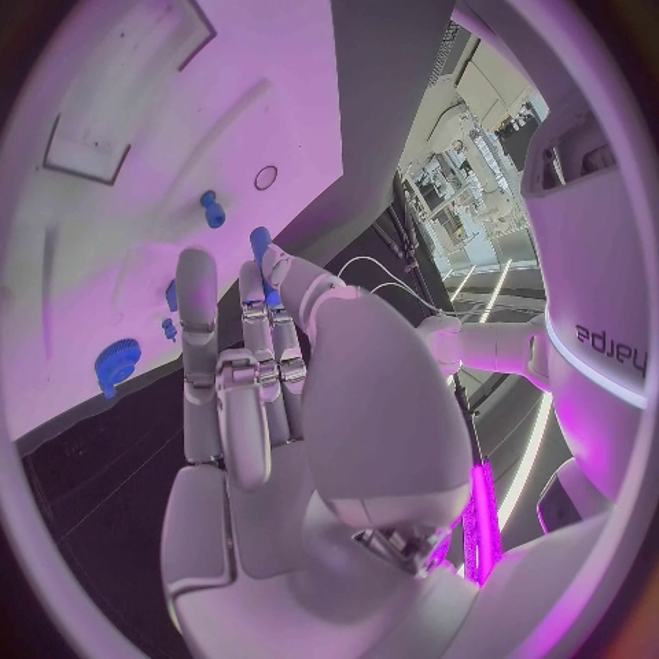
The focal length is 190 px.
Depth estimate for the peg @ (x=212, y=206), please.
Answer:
105 mm
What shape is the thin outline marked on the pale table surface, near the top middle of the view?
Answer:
It is a circular ring.
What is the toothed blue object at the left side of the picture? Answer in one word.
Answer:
Gear
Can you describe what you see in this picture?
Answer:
A pale robotic hand reaches toward a light-coloured table with several small blue parts on it, with part of a white robot body on the right and purple lighting over the scene.
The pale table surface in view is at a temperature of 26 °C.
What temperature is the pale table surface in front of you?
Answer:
It is 26 °C.
